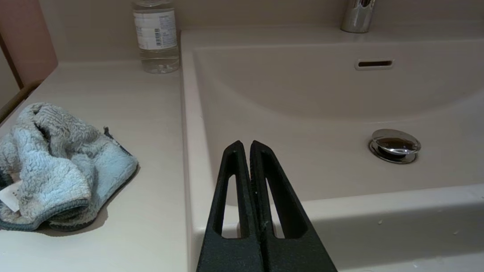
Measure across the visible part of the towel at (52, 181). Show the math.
True size: about 10.2 cm
Edges: (2, 136), (94, 219)
Size in pixels = sqrt((94 - 2)^2 + (219 - 136)^2) = 124 px
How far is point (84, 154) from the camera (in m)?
0.256
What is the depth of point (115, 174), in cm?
25.8
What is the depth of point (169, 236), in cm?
22.6
